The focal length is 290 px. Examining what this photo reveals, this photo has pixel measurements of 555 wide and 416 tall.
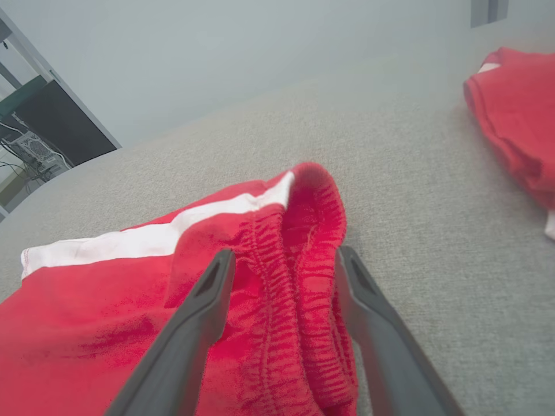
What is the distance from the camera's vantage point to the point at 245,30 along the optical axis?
2.134ft

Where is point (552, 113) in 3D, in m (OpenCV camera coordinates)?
(0.152, -0.053, 0.155)

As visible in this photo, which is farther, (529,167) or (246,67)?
(246,67)

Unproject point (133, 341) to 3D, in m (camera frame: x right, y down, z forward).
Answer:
(-0.083, 0.077, 0.159)

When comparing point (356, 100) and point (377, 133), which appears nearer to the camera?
point (377, 133)

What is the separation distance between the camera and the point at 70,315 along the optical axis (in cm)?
19.2

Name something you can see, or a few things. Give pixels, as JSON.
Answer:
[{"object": "gathered waistband", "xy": [309, 203]}]

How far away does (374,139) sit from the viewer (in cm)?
22.6

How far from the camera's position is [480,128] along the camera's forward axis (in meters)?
0.192

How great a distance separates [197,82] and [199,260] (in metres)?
0.712

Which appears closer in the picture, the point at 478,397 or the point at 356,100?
the point at 478,397

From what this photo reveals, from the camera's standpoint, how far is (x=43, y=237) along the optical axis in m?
0.356

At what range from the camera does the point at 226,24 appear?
2.122 feet

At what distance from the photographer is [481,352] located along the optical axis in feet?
0.368

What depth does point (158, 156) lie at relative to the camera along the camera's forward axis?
15.12 inches

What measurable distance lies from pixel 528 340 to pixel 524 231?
5.3 centimetres

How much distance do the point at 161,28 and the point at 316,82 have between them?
50.6 cm

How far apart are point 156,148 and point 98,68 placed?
0.524 m
